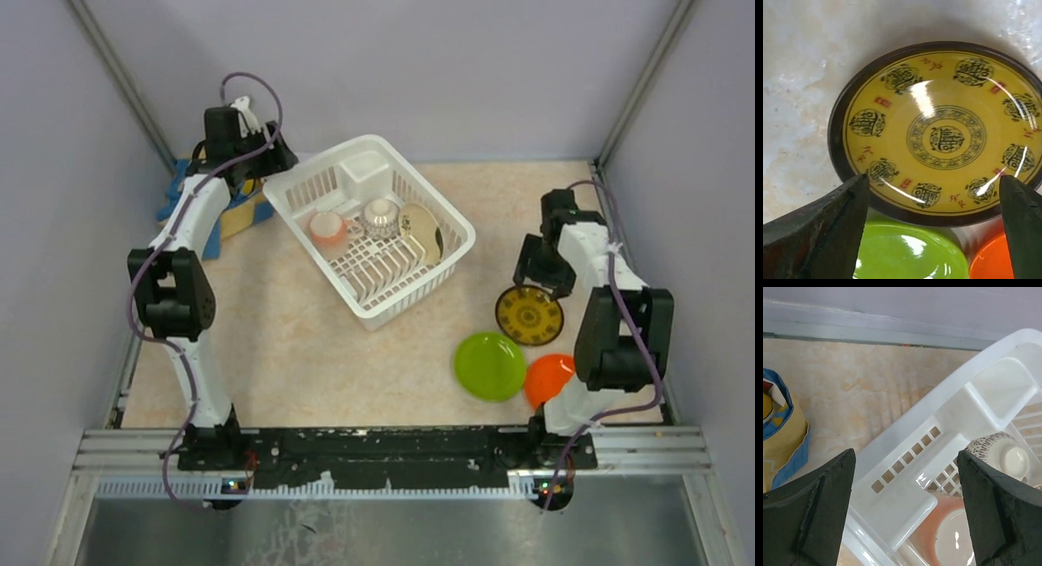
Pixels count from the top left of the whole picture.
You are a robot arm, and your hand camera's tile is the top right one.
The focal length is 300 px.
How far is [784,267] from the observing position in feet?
0.23

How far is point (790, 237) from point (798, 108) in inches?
5.65

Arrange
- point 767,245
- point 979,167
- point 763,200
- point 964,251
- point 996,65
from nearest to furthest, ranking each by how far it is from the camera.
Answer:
point 767,245 < point 996,65 < point 979,167 < point 763,200 < point 964,251

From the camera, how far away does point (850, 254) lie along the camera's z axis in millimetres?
119

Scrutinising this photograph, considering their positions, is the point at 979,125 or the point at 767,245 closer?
the point at 767,245

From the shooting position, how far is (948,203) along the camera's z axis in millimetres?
241

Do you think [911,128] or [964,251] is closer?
[911,128]

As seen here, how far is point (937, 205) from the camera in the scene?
0.24 m

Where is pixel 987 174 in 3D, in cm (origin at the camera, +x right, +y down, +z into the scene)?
(6.5, 2.7, 22.4)

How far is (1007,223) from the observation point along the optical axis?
0.405ft

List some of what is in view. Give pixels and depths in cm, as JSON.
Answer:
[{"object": "brown-yellow plate", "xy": [944, 135], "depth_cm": 20.7}]

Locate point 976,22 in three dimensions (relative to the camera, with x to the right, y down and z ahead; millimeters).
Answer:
(42, -65, 164)

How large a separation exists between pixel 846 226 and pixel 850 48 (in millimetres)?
109

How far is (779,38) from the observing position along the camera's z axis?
0.596 feet

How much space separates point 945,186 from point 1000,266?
11.9 centimetres

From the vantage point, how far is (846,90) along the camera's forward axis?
18.0 cm

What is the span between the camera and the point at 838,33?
0.18 m
